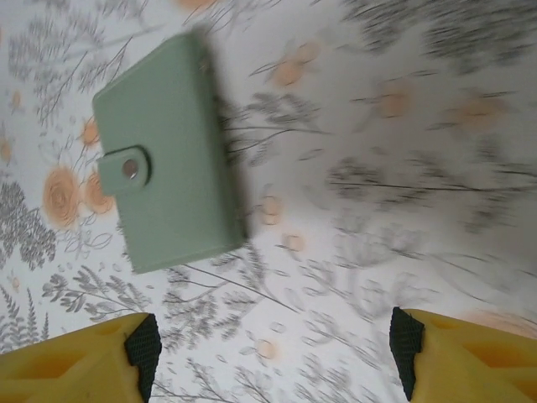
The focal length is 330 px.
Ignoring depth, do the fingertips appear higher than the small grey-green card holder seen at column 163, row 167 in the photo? no
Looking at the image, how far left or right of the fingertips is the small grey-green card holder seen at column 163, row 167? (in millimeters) 54 to the left
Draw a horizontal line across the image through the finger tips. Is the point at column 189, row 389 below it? yes
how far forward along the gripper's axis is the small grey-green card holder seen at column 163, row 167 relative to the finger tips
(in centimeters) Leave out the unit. 8.6
